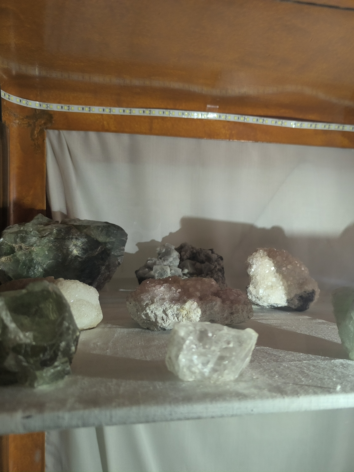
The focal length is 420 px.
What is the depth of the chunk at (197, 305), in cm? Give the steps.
Edges: (127, 307), (247, 296)
True size ≈ 10.4 cm
Size in pixels = √((247 - 127)² + (307 - 296)²) = 121 px
Depth = focal length · true size / size in pixels = 420 · 10.4 / 121 = 36.1 cm
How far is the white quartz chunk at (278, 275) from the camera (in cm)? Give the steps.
Edges: (246, 288), (319, 288)
True size ≈ 7.5 cm
Size in pixels = 319 - 246 = 73 px
Depth = focal length · true size / size in pixels = 420 · 7.5 / 73 = 43.2 cm
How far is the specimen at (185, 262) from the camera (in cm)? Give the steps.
Edges: (136, 270), (224, 273)
True size ≈ 10.8 cm
Size in pixels = √((224 - 136)² + (273 - 270)²) = 88 px
Depth = focal length · true size / size in pixels = 420 · 10.8 / 88 = 51.5 cm
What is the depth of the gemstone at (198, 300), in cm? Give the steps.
Edges: (126, 306), (247, 296)
True size ≈ 10.5 cm
Size in pixels = √((247 - 126)² + (306 - 296)²) = 121 px
Depth = focal length · true size / size in pixels = 420 · 10.5 / 121 = 36.4 cm
